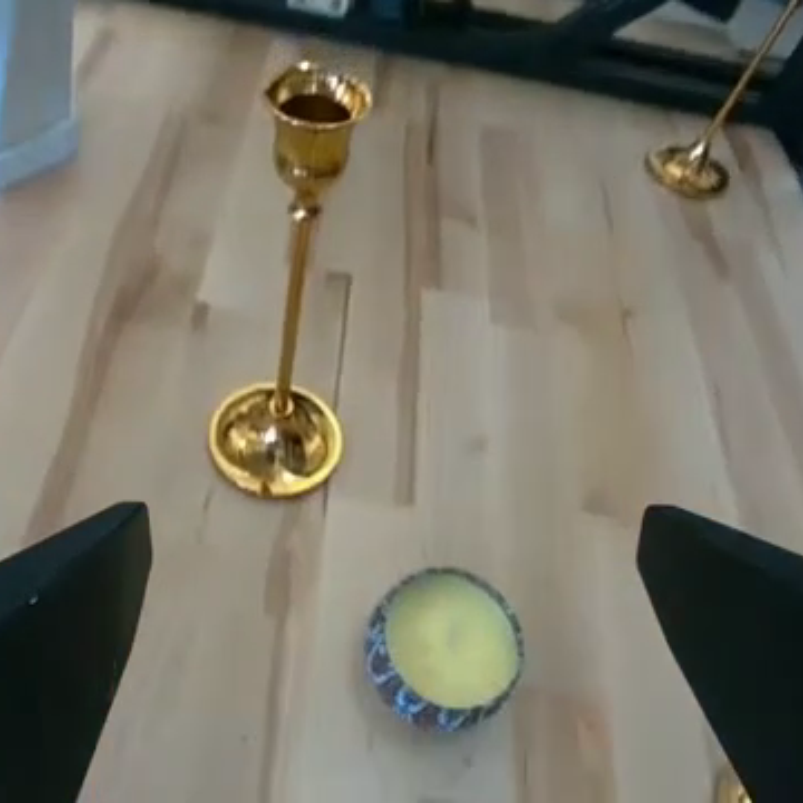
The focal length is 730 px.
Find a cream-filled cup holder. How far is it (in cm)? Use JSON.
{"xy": [447, 645], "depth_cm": 28.9}
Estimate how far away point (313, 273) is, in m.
0.442
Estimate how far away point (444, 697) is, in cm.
27.6
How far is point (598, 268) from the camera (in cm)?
48.8
